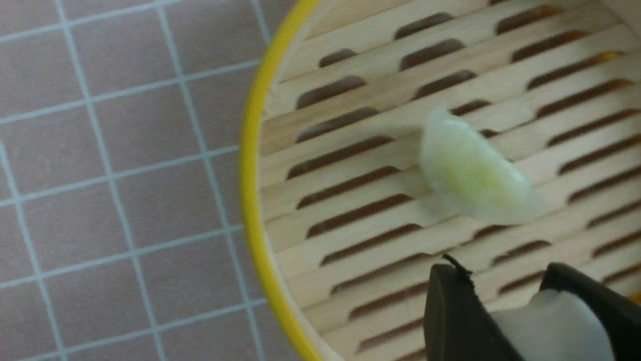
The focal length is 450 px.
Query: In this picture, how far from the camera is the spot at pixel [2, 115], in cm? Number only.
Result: 22.5
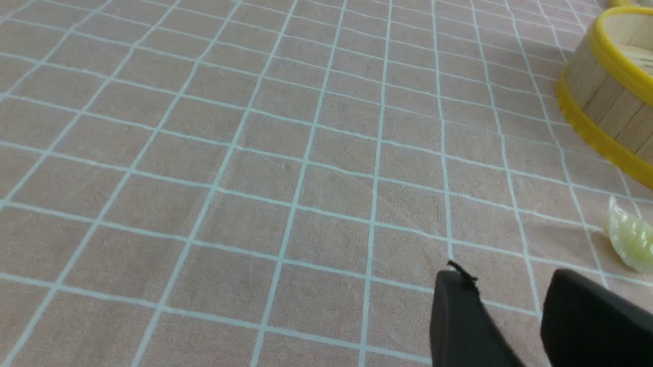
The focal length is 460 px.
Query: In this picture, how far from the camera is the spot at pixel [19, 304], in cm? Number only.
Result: 20.2
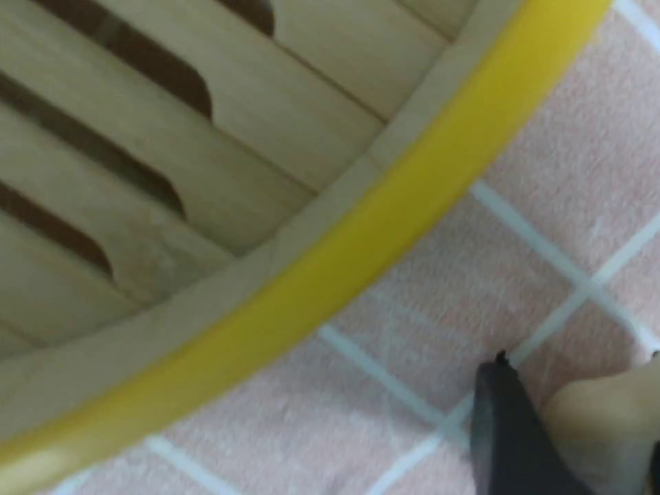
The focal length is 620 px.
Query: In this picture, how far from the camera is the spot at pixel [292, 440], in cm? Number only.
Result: 13.0
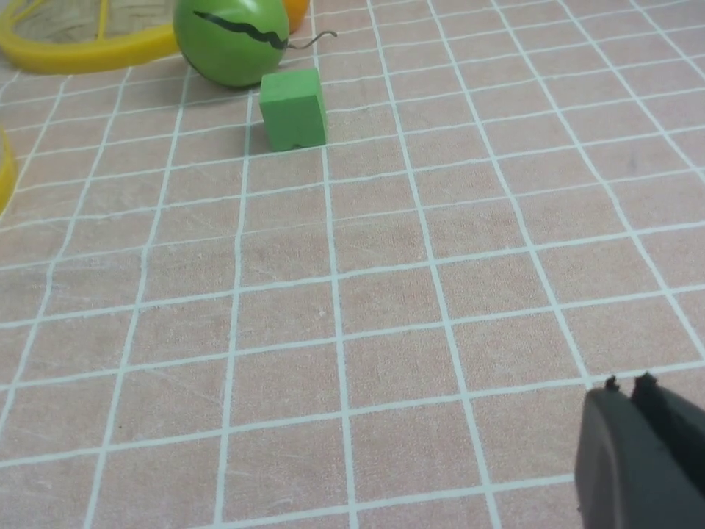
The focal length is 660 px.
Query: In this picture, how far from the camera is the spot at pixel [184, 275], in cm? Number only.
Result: 34.3
